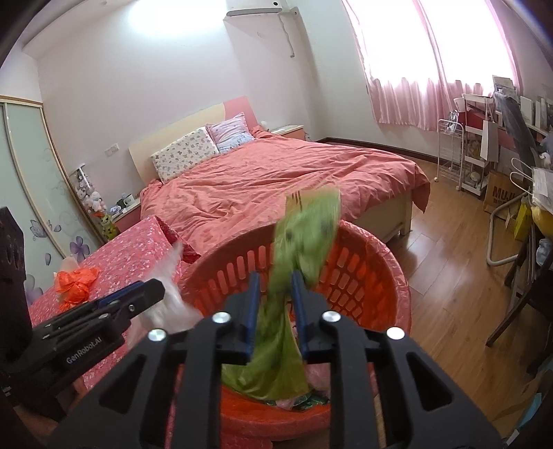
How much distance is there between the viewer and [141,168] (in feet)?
6.266

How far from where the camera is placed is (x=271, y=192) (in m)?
0.988

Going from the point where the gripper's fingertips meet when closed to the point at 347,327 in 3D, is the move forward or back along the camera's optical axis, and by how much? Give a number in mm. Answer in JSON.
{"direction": "back", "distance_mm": 59}

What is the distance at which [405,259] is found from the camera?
0.994 m

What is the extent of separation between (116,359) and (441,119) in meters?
2.153

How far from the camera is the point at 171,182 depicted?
182.1 centimetres

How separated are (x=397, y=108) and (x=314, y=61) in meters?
1.410

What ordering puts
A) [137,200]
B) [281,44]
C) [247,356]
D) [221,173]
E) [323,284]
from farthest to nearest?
[281,44] > [137,200] > [221,173] > [323,284] > [247,356]

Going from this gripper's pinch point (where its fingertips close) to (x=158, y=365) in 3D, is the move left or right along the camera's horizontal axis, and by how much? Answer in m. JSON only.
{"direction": "left", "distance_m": 0.038}

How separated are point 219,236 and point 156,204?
1.040 m

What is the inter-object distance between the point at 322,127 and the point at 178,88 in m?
2.109

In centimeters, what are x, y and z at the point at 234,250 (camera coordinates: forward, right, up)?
(31.4, -6.2, -3.7)

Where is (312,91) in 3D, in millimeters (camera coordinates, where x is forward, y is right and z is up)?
(2604, 545, 1951)

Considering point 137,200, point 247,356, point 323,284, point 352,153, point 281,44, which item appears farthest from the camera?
point 281,44

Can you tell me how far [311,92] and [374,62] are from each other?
3.841 ft

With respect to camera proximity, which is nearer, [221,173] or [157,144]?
[221,173]

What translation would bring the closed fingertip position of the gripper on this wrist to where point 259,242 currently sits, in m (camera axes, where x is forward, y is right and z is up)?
(0.194, -0.025, 0.012)

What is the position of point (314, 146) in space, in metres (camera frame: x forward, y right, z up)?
(1.421, 0.274, 0.561)

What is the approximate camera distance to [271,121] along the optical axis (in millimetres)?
2544

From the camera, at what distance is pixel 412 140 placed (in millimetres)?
1811

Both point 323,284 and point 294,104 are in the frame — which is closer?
point 323,284

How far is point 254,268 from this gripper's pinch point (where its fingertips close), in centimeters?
21.6

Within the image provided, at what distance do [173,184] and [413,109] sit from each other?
2.437 m

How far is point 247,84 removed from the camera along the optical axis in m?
2.193

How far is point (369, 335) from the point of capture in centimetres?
7.2

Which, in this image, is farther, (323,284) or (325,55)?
(325,55)

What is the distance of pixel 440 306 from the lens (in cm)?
70.6
